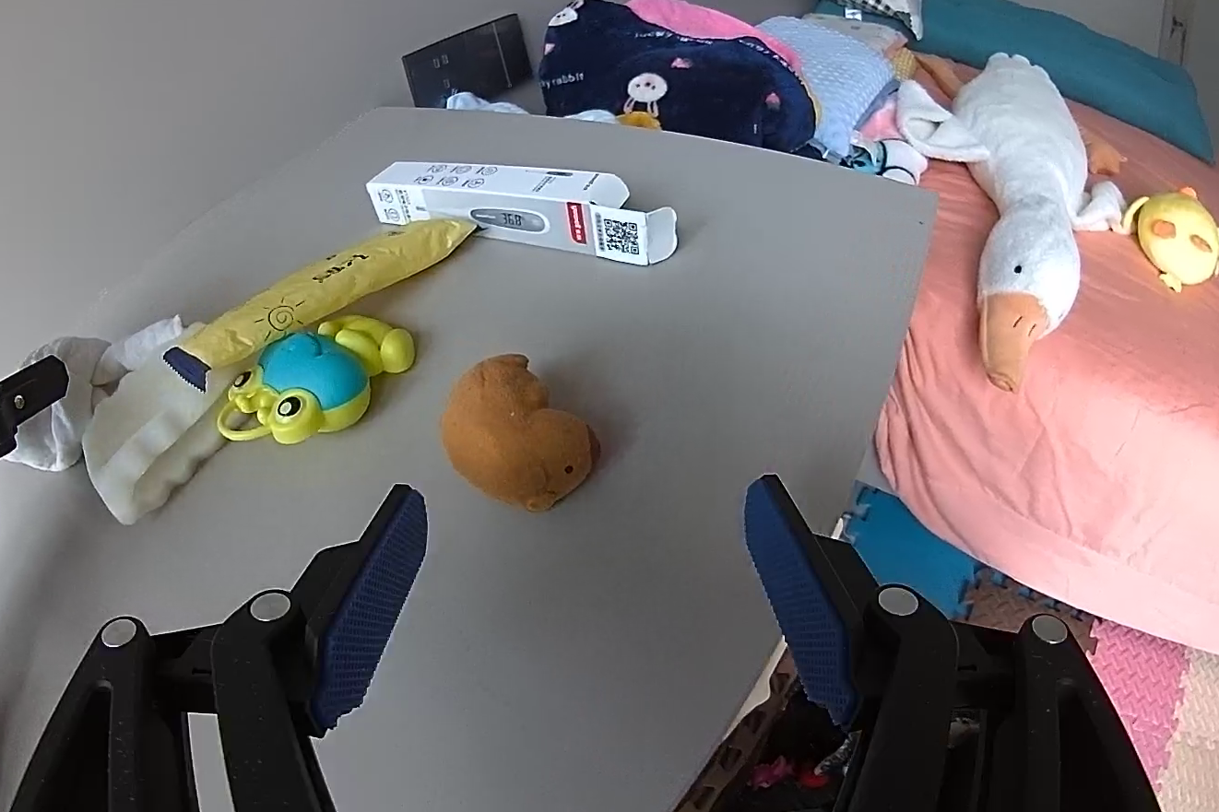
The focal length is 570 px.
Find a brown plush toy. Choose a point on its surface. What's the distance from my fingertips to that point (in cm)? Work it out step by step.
Where the fingertips would meet: pixel (590, 503), depth ≈ 12.9 cm
Brown plush toy: pixel (515, 432), depth ≈ 14.8 cm
Ahead = object depth − fingertip depth = 14.8 − 12.9 = 1.9 cm
Right of the fingertips ≈ -2.0 cm
Down from the fingertips ≈ -1.4 cm
Total distance = √(ahead² + right² + down²) = √(1.9² + (-2.0)² + (-1.4)²) = 3.1 cm
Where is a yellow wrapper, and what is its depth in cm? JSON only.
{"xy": [346, 279], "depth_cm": 20.8}
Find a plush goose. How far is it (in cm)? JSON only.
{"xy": [1020, 159], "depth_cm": 62.3}
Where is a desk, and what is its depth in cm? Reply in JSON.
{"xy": [770, 300], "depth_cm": 21.1}
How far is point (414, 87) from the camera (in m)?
0.519
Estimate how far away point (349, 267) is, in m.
0.212
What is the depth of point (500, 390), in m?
0.155
